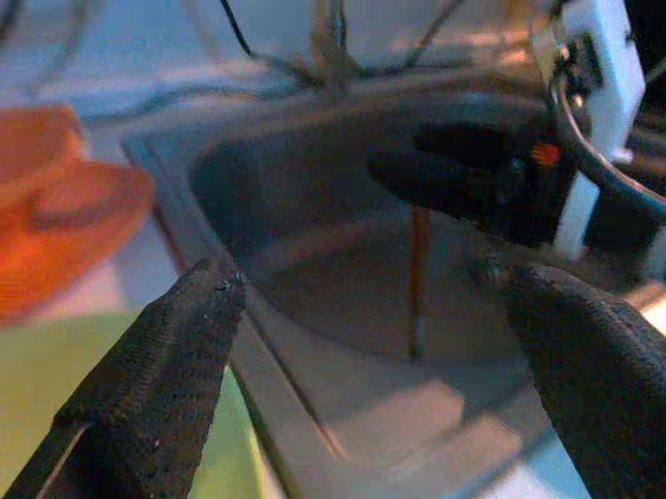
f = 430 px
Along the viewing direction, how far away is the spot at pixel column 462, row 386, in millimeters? Estimated at 179 mm.
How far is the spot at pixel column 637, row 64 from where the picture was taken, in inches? Close to 6.1 in.
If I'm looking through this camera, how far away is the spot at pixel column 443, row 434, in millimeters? 161 mm, roughly.
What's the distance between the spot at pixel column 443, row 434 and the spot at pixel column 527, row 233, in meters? About 0.102 m apart.
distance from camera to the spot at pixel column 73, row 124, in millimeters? Around 262 mm.
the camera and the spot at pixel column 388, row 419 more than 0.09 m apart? yes
